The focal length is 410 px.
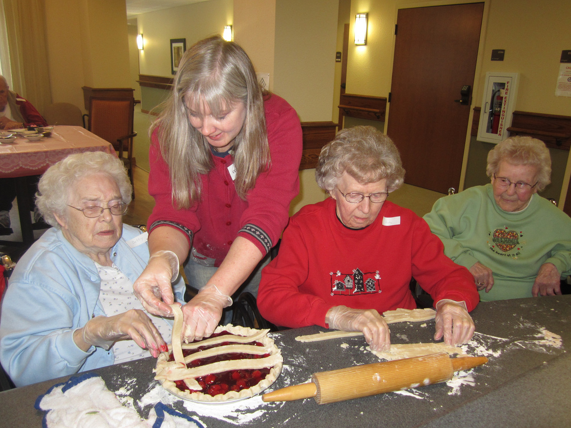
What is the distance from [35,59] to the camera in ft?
19.9

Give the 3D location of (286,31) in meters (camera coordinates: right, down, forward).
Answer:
(0.00, -1.36, 3.06)

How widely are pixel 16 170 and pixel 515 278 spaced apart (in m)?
3.33

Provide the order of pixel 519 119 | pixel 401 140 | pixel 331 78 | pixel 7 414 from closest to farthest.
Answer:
pixel 7 414 < pixel 331 78 < pixel 519 119 < pixel 401 140

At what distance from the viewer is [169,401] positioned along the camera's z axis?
95 cm

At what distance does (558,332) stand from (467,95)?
4280mm

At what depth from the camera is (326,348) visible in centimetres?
118

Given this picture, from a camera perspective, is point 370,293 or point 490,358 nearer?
point 490,358

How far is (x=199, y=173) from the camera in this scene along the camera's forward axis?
154 centimetres

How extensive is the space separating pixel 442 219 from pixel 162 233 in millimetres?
1360

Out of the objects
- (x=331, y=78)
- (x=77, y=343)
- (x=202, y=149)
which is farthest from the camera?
(x=331, y=78)

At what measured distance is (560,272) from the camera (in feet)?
5.97

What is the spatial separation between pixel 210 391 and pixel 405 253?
0.96m

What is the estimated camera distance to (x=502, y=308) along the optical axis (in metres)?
1.48

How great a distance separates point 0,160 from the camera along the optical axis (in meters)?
2.95

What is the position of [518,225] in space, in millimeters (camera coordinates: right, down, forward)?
(1116, 54, 1971)

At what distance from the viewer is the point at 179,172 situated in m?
1.46

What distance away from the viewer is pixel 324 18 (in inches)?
127

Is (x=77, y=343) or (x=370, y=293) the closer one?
(x=77, y=343)

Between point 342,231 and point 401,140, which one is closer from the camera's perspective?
point 342,231

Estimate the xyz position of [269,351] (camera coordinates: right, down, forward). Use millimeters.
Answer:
(-43, 377, 1124)

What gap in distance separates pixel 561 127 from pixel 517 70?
0.79m

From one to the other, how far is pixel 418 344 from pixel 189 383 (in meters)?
0.68
